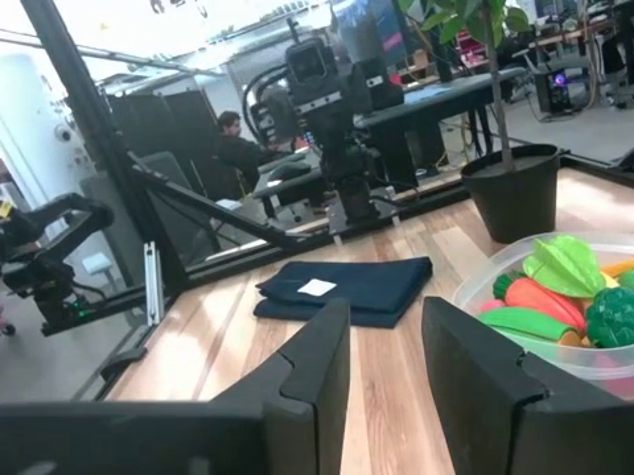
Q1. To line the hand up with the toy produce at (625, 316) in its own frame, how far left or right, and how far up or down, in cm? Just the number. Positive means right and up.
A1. [16.5, -8.4]

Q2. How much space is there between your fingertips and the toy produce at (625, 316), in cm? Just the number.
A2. 23.3

